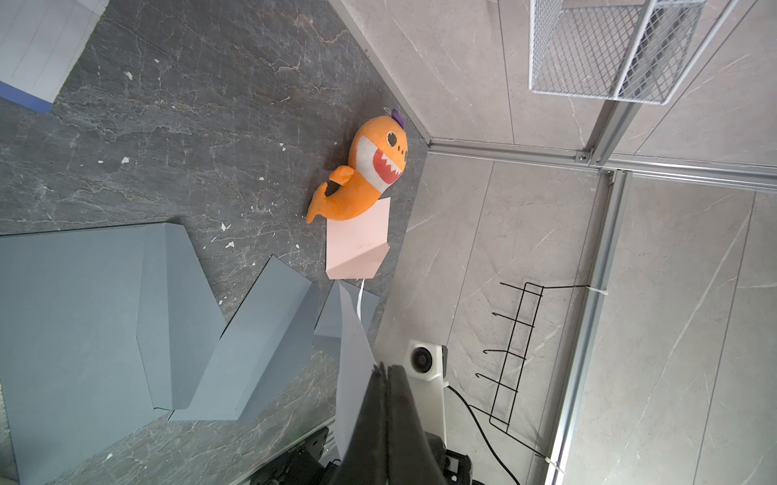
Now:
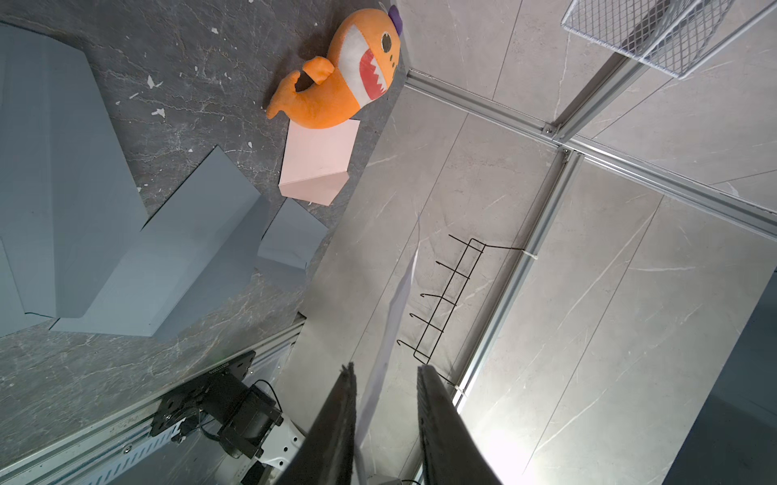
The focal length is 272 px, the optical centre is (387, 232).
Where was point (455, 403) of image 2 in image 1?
[551, 480]
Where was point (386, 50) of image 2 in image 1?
[393, 144]
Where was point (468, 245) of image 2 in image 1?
[523, 290]
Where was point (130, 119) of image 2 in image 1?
[212, 255]
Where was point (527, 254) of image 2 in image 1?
[594, 289]
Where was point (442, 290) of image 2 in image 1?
[507, 343]
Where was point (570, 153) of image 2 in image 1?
[613, 173]
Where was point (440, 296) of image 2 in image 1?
[506, 350]
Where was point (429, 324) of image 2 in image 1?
[499, 384]
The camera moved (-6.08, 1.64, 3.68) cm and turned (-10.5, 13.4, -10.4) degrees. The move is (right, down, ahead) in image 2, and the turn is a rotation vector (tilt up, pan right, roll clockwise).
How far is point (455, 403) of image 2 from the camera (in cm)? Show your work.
Same point in image 1: (551, 480)
Lens distortion: small, but non-square pixels can throw off triangulation
Depth ≈ 70.0 cm
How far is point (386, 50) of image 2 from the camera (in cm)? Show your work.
Same point in image 1: (393, 144)
Lens distortion: small, but non-square pixels can throw off triangulation
Depth ≈ 39.0 cm
